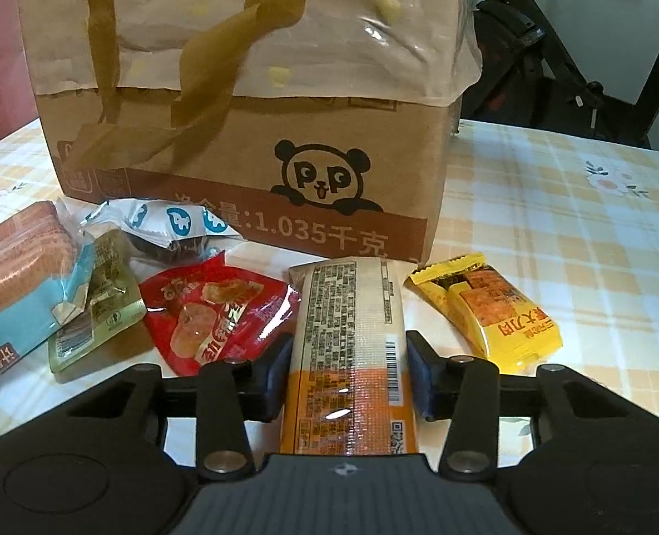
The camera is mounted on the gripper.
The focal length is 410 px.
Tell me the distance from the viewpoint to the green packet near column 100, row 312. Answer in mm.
176
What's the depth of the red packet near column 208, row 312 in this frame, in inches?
6.7
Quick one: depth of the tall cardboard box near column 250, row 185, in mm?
207
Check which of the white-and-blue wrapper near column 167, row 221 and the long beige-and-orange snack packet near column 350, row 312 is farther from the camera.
white-and-blue wrapper
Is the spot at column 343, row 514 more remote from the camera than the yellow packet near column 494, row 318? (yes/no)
No
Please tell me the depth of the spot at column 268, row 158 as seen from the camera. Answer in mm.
192
